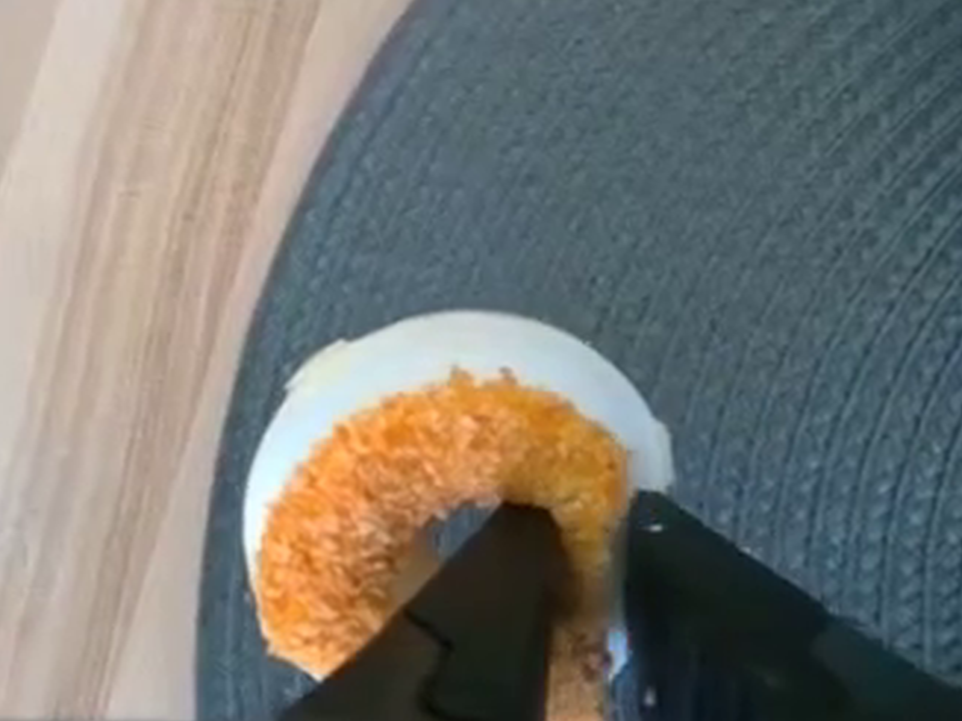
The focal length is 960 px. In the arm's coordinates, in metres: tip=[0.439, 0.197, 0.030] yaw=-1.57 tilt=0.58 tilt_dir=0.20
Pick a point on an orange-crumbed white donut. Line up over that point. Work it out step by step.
Orange-crumbed white donut: at (430, 510)
Spot straight below the gripper: (581, 565)
Error right in the image ~ -0.014 m
Error up in the image ~ 0.005 m
Image right, in the arm's axes = (cos(yaw), sin(yaw)) = (cos(-1.57), sin(-1.57)) = (0.001, -1.000)
Image up, in the arm's axes = (-sin(yaw), cos(yaw)) = (1.000, 0.001)
Move = error right * image right + error up * image up = -0.014 * (0.001, -1.000) + 0.005 * (1.000, 0.001) = (0.005, 0.014) m
Goal = tip + move = (0.439, 0.197) + (0.005, 0.014) = (0.444, 0.211) m
Distance to move = sqrt(0.005**2 + 0.014**2) = 0.015 m
Lined up before moving (within 0.02 m)? 0.015 < 0.02, so yes
